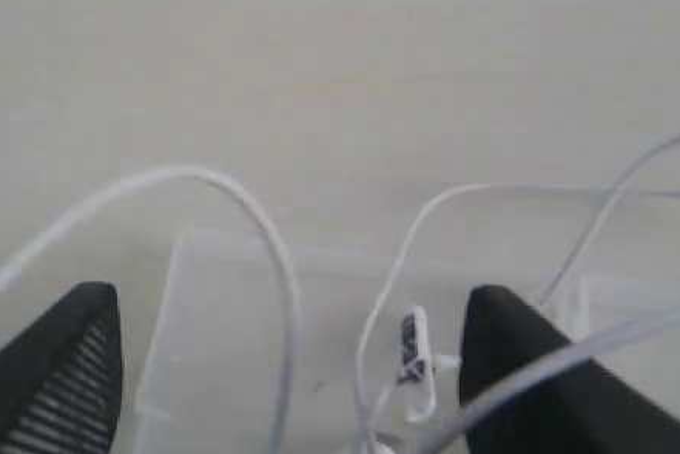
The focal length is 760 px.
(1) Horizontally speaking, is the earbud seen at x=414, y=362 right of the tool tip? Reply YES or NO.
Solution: YES.
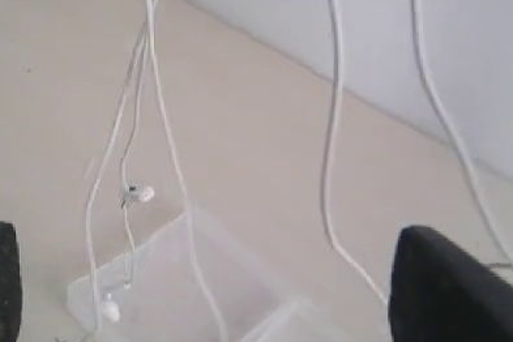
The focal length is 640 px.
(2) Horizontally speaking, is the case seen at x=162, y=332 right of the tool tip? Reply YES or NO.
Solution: NO.
